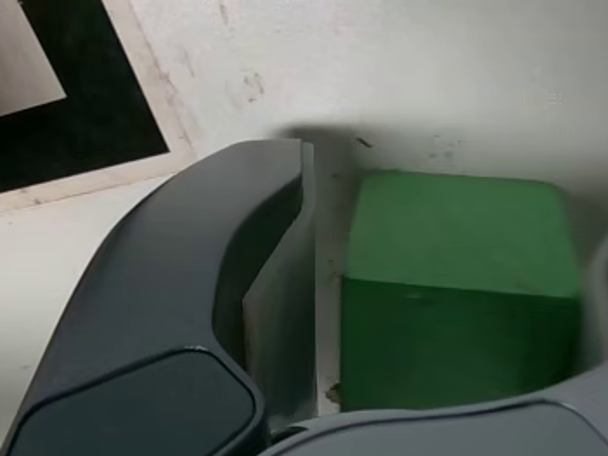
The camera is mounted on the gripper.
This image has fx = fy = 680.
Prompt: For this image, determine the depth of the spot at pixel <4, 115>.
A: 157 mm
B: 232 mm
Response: A

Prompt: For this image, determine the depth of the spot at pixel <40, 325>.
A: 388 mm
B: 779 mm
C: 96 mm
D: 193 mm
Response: D

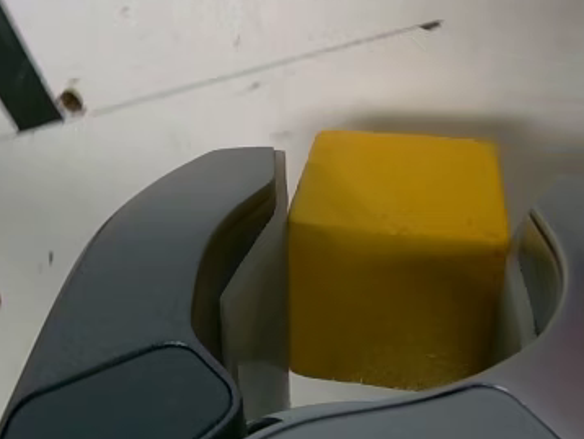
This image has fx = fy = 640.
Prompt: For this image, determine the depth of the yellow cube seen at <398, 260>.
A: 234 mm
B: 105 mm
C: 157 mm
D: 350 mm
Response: B

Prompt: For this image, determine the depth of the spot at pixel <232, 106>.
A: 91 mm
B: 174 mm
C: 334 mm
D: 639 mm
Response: B

